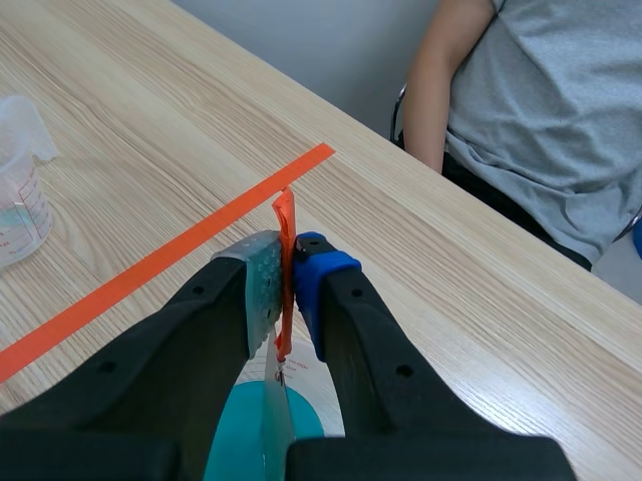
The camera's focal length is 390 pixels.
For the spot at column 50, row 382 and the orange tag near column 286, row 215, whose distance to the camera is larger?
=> the spot at column 50, row 382
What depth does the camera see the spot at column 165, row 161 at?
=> 38.3 cm
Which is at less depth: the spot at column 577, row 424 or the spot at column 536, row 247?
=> the spot at column 577, row 424
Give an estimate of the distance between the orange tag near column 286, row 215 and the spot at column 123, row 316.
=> 22.4 cm
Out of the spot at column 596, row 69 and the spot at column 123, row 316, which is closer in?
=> the spot at column 123, row 316
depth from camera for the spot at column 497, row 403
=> 29.3 cm
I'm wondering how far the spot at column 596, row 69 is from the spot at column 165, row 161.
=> 60.1 cm
